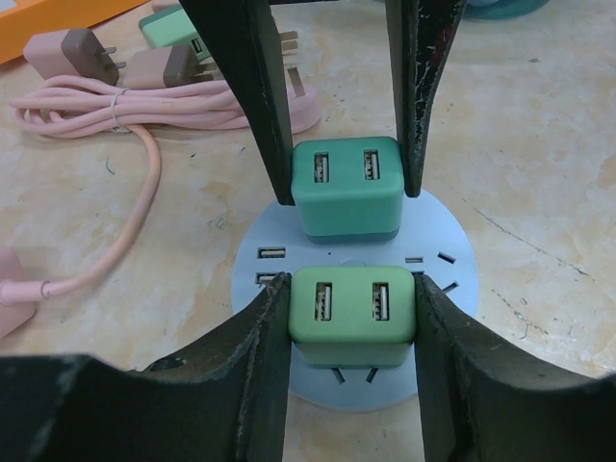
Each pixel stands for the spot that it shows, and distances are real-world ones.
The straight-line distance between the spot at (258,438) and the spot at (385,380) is 3in.
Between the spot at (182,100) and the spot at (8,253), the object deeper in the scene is the spot at (182,100).
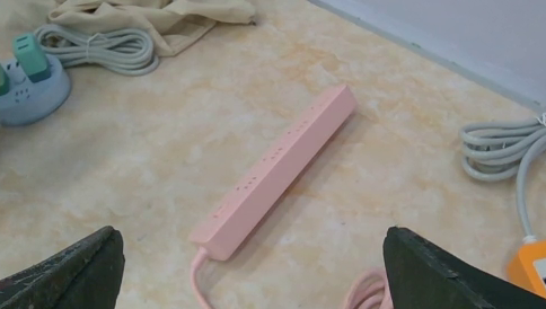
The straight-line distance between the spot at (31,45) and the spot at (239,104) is 10in.
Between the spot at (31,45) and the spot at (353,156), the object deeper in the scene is the spot at (31,45).
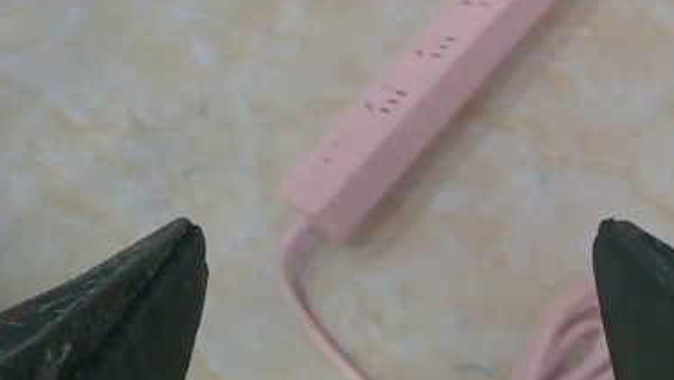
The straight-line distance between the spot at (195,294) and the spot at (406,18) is 14in.
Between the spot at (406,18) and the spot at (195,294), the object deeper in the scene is the spot at (406,18).
